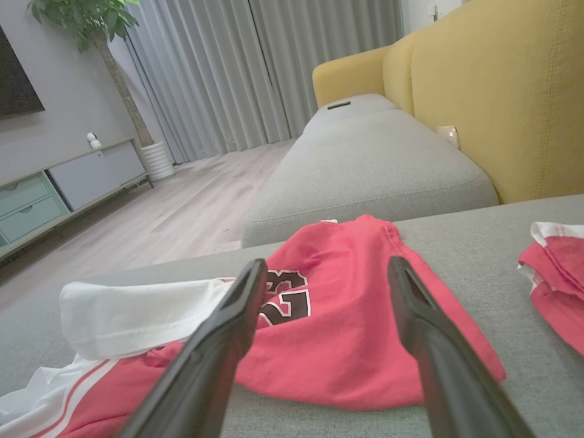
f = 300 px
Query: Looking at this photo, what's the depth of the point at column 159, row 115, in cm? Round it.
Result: 405 cm
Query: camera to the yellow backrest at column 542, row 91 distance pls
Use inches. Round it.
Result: 17 in
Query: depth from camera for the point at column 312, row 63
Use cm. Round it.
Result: 347 cm
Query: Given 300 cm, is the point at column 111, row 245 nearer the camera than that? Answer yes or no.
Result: yes
